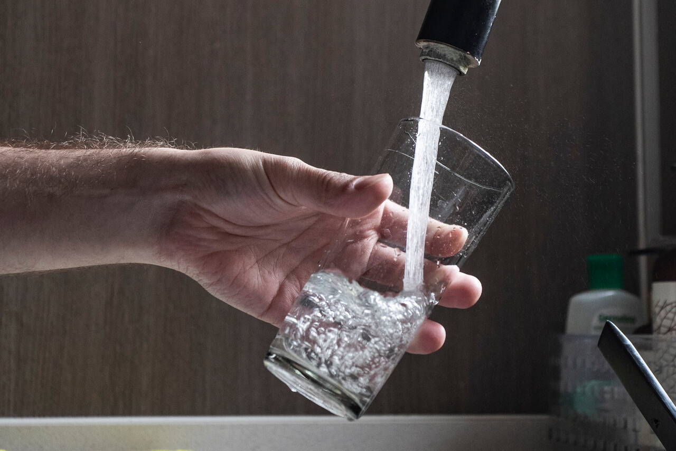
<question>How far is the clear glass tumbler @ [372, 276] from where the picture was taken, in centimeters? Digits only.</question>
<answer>39.8</answer>
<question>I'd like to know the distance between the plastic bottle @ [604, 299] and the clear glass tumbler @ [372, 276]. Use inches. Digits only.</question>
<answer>12.8</answer>
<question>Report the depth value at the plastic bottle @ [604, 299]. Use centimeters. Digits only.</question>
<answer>65.9</answer>
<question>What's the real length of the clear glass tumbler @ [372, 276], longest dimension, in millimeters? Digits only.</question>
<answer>142</answer>
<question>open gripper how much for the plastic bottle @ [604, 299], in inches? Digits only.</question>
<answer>2.5</answer>
